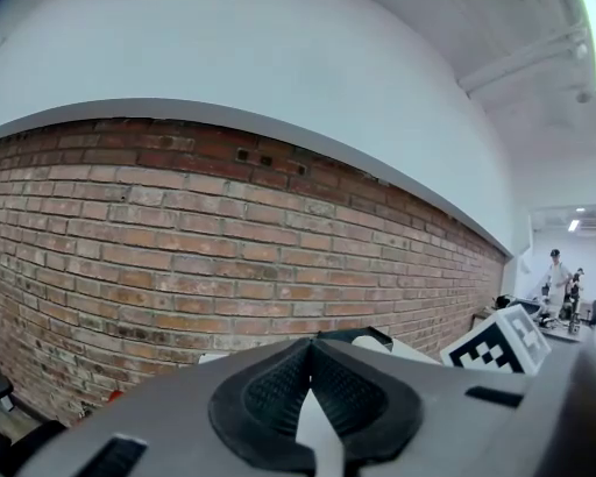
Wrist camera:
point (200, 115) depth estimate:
40.0cm
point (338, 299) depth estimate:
60.0cm
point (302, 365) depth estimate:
8.9cm
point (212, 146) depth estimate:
48.6cm
